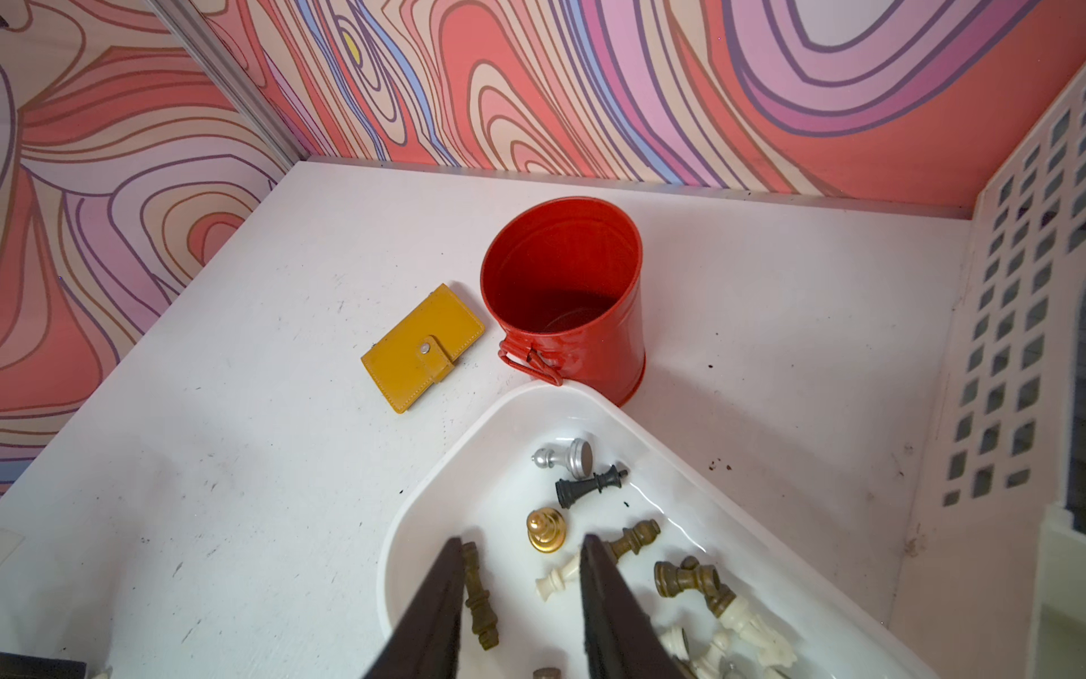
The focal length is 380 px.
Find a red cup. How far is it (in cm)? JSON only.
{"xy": [560, 281], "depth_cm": 28.5}
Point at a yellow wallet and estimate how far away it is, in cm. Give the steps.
Location: (409, 361)
Opposite edges: (379, 388), (467, 308)
Size in the image = sqrt((467 - 379)^2 + (388 - 308)^2) = 119 px
Real size ≈ 10.5 cm
Distance = focal length * real size / size in the image = 380 * 10.5 / 119 = 33.5 cm
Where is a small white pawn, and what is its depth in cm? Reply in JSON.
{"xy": [560, 576], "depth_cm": 23.7}
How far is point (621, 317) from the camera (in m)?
0.204
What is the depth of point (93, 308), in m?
0.521
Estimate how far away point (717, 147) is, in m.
0.349
